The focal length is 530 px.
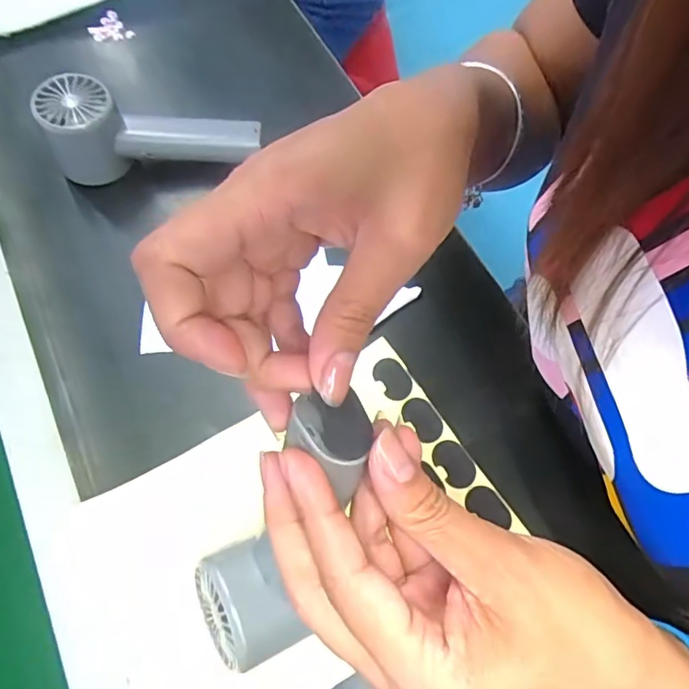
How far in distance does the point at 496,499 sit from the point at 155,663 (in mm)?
205

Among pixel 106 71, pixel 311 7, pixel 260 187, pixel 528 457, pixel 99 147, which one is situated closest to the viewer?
pixel 260 187

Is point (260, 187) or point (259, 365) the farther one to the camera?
point (259, 365)

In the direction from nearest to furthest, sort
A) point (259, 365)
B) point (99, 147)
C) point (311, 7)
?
point (259, 365)
point (99, 147)
point (311, 7)

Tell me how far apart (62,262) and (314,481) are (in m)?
0.322

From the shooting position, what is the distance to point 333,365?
17.1 centimetres

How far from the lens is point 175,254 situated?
143mm

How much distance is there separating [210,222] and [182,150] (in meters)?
0.297

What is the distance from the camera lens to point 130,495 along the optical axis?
312 mm

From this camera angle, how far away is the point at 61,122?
0.373m

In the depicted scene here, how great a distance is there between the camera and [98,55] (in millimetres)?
490

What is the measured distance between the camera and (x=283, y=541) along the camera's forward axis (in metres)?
0.175

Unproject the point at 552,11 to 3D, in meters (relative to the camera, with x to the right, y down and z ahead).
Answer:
(0.119, -0.190, 0.304)

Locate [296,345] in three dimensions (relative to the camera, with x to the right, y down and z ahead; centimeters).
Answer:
(-1.8, 0.0, 20.4)

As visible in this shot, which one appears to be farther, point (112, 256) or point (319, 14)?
point (319, 14)

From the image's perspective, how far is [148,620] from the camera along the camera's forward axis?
288mm

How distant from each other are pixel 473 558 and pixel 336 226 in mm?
108

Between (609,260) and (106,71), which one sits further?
(106,71)

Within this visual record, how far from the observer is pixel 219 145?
1.328 ft

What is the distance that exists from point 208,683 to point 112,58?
1.679 feet

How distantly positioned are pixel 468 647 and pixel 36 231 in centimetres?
40.3

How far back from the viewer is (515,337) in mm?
423

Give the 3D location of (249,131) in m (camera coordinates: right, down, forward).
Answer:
(-0.072, -0.162, 0.406)
